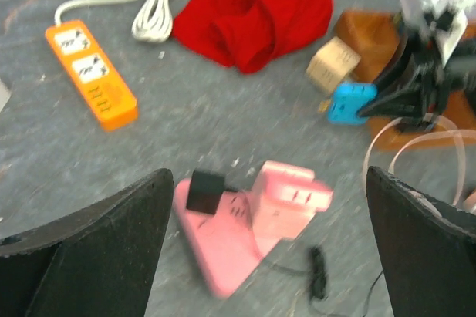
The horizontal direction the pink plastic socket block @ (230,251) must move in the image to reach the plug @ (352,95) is right.
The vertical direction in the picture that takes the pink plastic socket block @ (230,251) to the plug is up.
